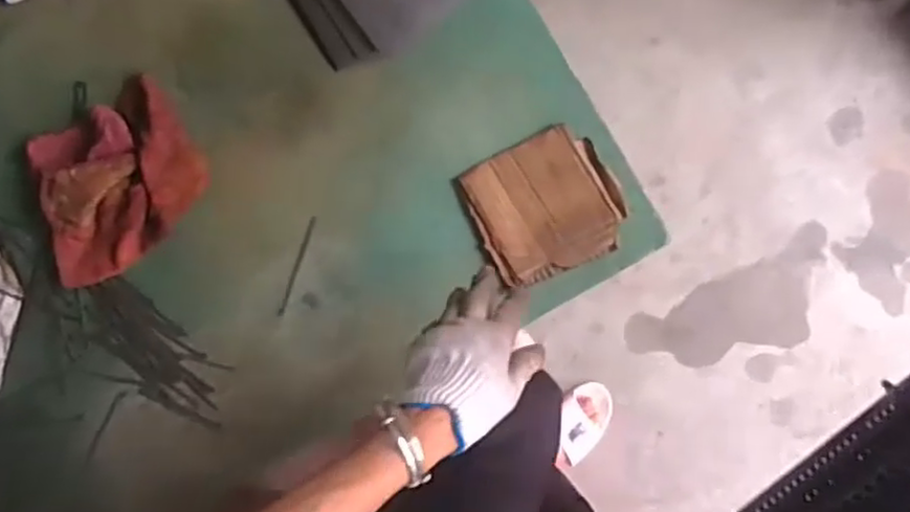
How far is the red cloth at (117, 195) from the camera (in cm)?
71.0
